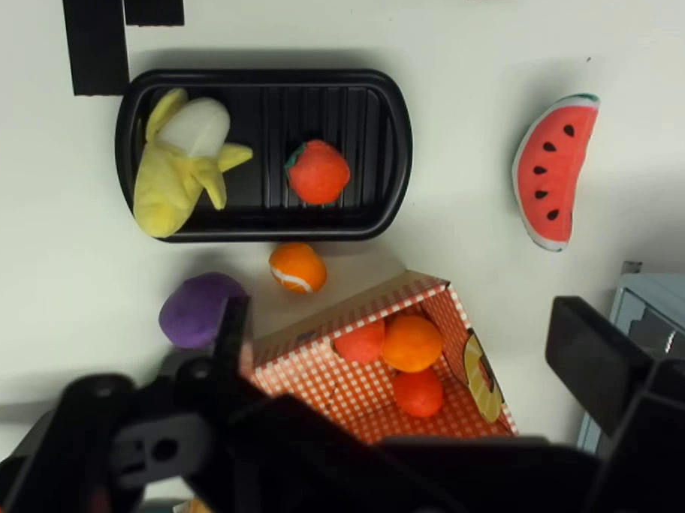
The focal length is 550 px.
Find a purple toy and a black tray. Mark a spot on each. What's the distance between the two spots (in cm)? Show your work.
Purple toy: pixel (190, 313), depth ≈ 49.4 cm
Black tray: pixel (340, 106), depth ≈ 48.7 cm
Difference in the image plane ≈ 22.7 cm
Depth difference = 49.4 − 48.7 = 0.7 cm
Total distance = √(difference in the image plane² + depth difference²) = √(22.7² + 0.7²) = 22.7 cm
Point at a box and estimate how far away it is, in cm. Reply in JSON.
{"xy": [300, 369], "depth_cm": 57.3}
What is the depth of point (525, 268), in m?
0.552
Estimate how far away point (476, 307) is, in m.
0.565
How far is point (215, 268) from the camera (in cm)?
54.5
